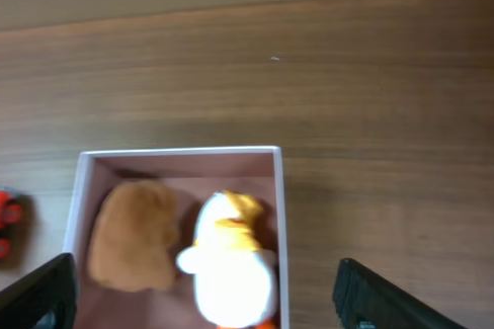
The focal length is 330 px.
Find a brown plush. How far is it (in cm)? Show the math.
Position in the image: (135, 235)
Endpoints: (133, 182), (133, 291)
Apparent size = 291 - 182 = 109 px
Actual size ~ 10.0 cm
Depth = focal length * actual size / apparent size = 330 * 10.0 / 109 = 30.3 cm
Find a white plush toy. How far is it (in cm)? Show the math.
Position in the image: (227, 260)
Endpoints: (177, 262), (274, 262)
Apparent size = 274 - 177 = 97 px
Actual size ~ 9.1 cm
Depth = focal length * actual size / apparent size = 330 * 9.1 / 97 = 31.0 cm
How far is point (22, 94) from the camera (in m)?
0.484
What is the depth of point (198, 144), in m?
0.412
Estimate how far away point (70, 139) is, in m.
0.443
